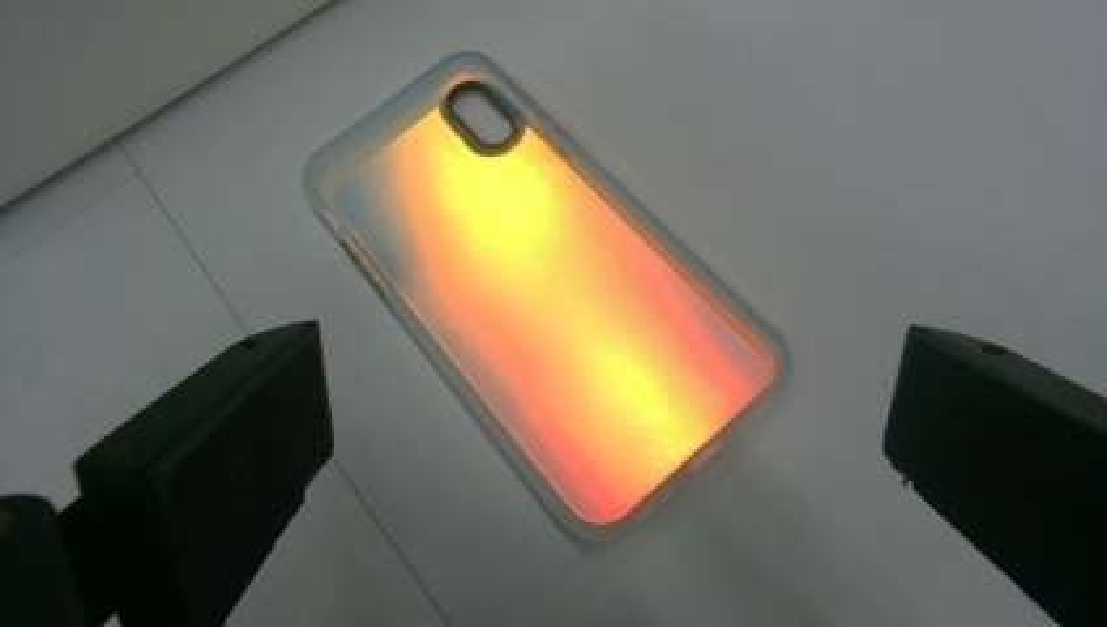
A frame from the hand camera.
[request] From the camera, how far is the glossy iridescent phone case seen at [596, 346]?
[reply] 6.3 inches from the camera.
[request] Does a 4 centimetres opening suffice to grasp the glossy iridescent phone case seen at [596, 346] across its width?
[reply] No
